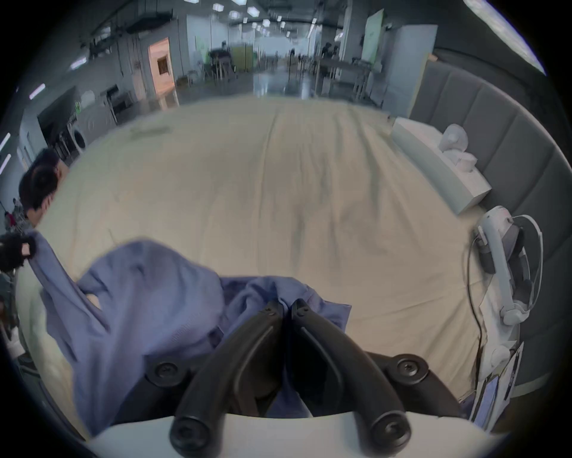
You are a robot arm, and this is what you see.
additional distance pixel (233, 106) beyond pixel (369, 160): 155 millimeters
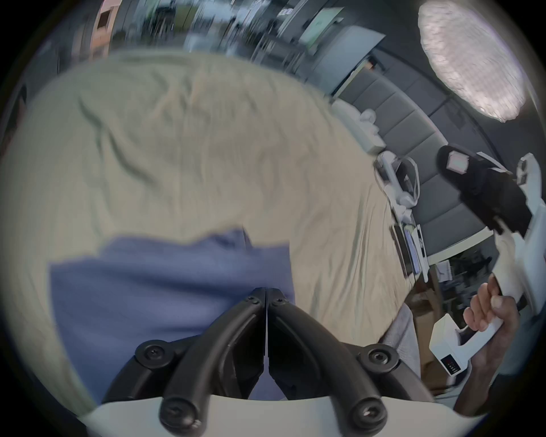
additional distance pixel (313, 143) beyond pixel (165, 289): 249 millimeters
